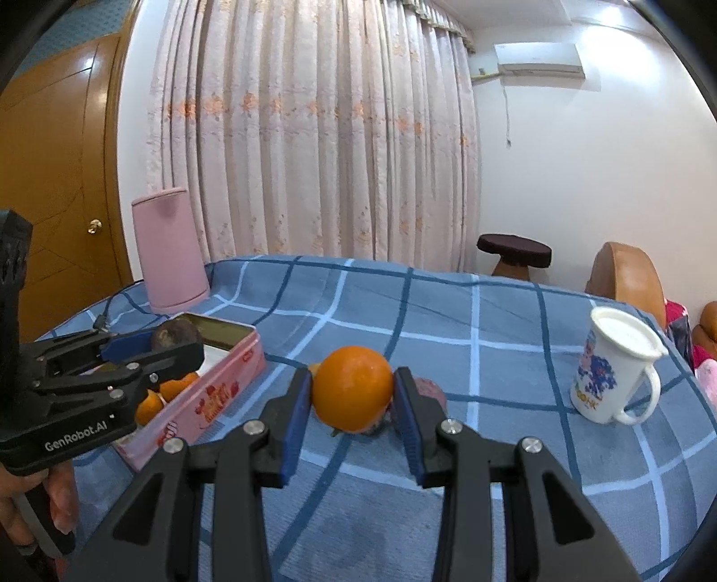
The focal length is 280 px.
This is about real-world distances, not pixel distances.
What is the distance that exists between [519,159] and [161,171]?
2.56m

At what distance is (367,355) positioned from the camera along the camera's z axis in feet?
0.38

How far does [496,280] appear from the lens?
37.3 centimetres

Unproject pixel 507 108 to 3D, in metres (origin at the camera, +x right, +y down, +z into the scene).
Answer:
(1.399, -1.770, 1.650)

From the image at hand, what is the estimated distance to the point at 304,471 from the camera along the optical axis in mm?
181

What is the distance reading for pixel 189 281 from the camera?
45.3cm

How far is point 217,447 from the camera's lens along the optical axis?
6.9cm

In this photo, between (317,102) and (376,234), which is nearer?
(317,102)

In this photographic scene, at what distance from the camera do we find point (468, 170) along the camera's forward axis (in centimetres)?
199.4

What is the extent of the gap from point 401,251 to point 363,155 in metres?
0.72

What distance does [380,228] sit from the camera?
1564mm

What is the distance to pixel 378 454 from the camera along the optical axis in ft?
0.64

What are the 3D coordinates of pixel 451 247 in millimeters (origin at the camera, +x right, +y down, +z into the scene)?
(849, -500, 2156)

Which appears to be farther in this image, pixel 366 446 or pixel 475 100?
pixel 475 100

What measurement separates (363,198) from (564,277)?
1889 mm

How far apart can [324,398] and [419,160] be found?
75.93 inches

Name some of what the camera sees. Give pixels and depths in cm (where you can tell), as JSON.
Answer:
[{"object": "orange", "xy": [352, 388], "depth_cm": 10.6}, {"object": "mug", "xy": [612, 374]}]

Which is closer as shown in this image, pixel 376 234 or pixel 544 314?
pixel 544 314
